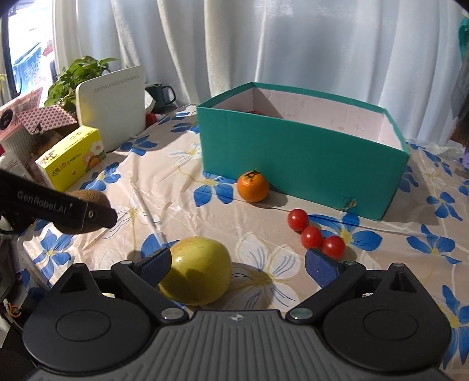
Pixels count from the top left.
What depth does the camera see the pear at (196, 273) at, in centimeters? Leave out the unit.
16.1
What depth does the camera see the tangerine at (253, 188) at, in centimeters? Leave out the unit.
27.0
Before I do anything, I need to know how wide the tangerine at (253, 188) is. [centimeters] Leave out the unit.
3.9
